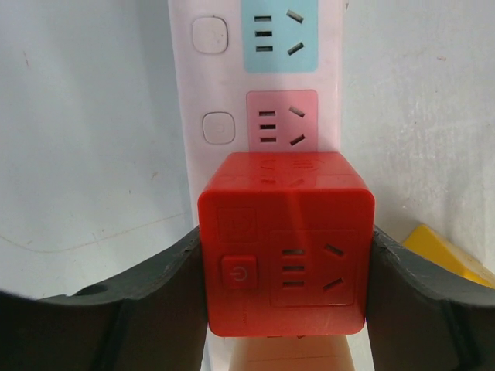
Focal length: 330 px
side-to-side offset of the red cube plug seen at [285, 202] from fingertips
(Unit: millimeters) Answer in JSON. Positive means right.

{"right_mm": -1}

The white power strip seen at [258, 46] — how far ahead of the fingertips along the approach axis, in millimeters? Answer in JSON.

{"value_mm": 60}

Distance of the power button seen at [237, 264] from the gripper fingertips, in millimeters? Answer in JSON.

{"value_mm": 43}

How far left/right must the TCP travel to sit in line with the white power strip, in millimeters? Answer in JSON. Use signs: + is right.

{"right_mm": -14}

